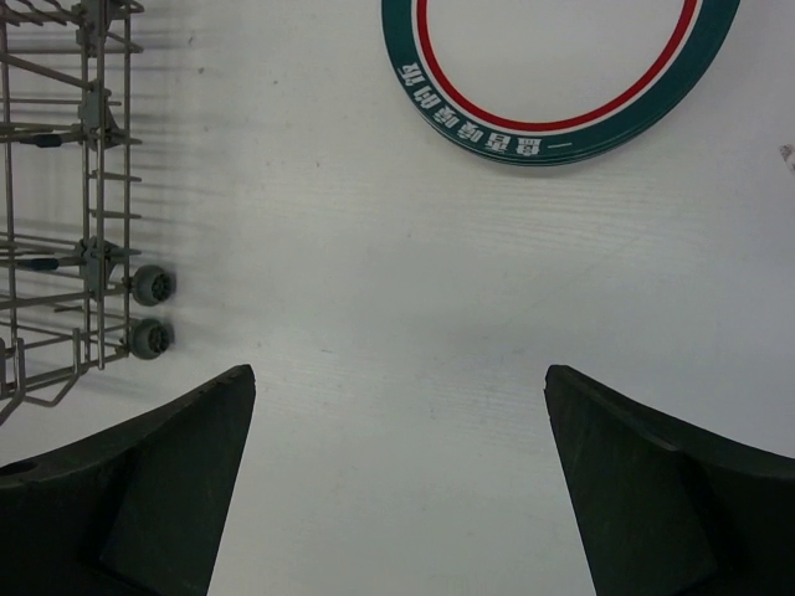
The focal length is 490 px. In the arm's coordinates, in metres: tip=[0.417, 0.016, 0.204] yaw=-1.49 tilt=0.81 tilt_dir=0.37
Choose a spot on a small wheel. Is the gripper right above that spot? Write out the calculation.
Small wheel: at (153, 284)
Going straight down, the gripper lands at: (485, 311)
Gap right in the picture ≈ -0.272 m
Gap up in the picture ≈ 0.020 m
Picture right, in the arm's axes = (cos(yaw), sin(yaw)) = (cos(-1.49), sin(-1.49)) = (0.081, -0.997)
Picture up, in the arm's axes = (-sin(yaw), cos(yaw)) = (0.997, 0.081)
Move = gap right × picture right + gap up × picture up = -0.272 × (0.081, -0.997) + 0.020 × (0.997, 0.081) = (-0.002, 0.273) m
Target = tip + move = (0.417, 0.016) + (-0.002, 0.273) = (0.415, 0.289) m
Length of the move = √((-0.002)² + 0.273²) = 0.273 m
Lined up (within 0.02 m)? 0.273 ≥ 0.02, so no
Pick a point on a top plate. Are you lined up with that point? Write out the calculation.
Top plate: at (539, 81)
Going straight down, the gripper lands at: (485, 311)
Gap right in the picture ≈ 0.038 m
Gap up in the picture ≈ 0.153 m
Picture right, in the arm's axes = (cos(yaw), sin(yaw)) = (cos(-1.49), sin(-1.49)) = (0.081, -0.997)
Picture up, in the arm's axes = (-sin(yaw), cos(yaw)) = (0.997, 0.081)
Move = gap right × picture right + gap up × picture up = 0.038 × (0.081, -0.997) + 0.153 × (0.997, 0.081) = (0.156, -0.025) m
Target = tip + move = (0.417, 0.016) + (0.156, -0.025) = (0.573, -0.009) m
Length of the move = √(0.156² + (-0.025)²) = 0.158 m
Lined up (within 0.02 m)? 0.158 ≥ 0.02, so no
